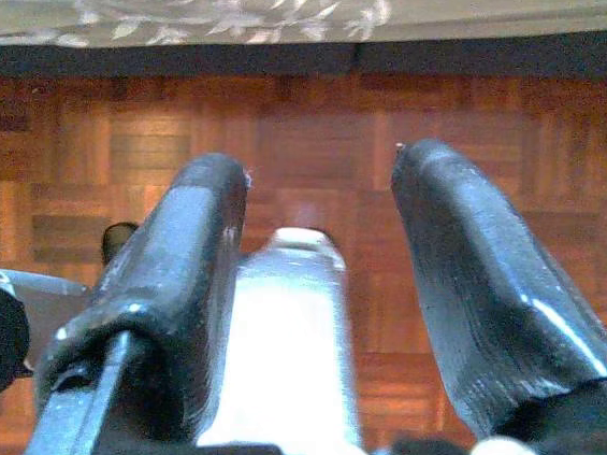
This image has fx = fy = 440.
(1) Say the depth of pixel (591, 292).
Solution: 72.1 cm
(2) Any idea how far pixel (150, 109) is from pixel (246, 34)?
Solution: 28.6 cm
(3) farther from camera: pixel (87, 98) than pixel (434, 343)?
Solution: yes
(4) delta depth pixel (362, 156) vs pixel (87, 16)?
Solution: 26.3 cm
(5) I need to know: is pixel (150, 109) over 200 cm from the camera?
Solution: no
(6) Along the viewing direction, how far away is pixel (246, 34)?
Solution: 48.2 cm
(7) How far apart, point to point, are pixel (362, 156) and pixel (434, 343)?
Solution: 64.0 cm
